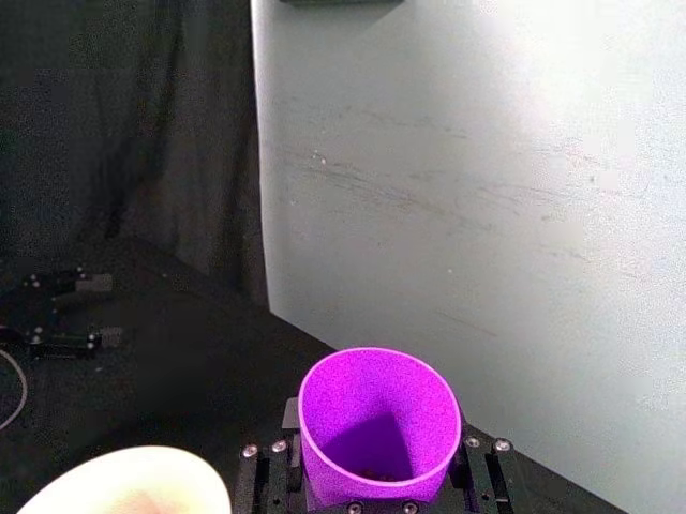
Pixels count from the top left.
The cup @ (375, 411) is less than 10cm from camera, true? No
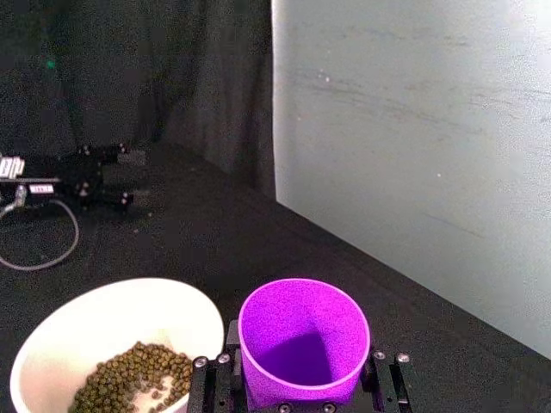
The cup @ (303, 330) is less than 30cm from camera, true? Yes
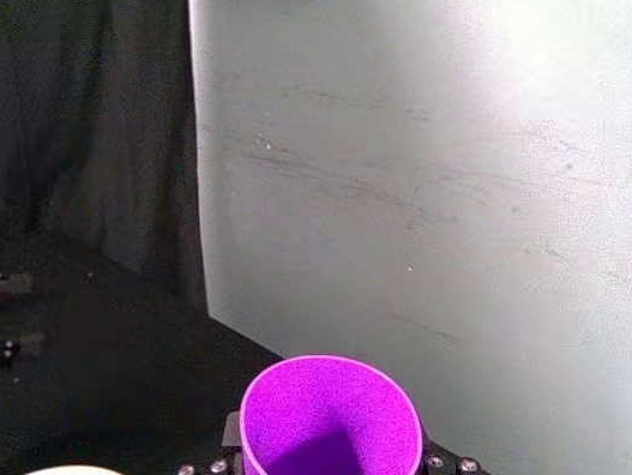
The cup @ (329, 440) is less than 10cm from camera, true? No
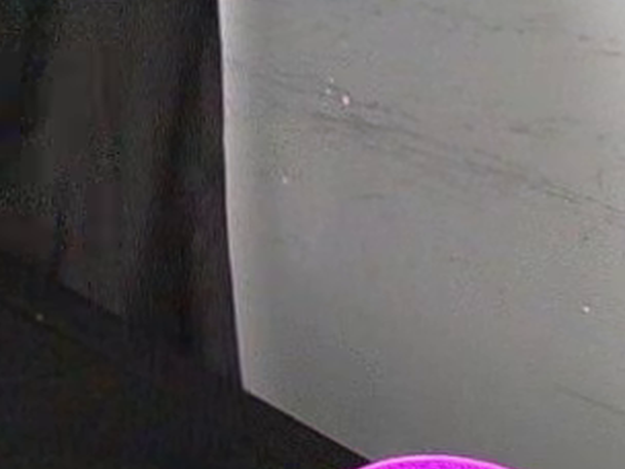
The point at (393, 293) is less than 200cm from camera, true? Yes
